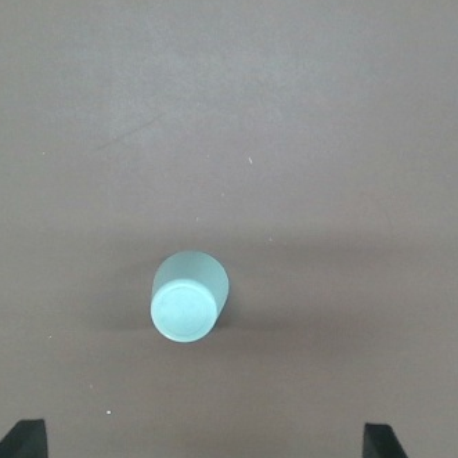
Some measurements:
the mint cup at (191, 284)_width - 0.062 metres.
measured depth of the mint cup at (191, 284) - 0.447 metres.
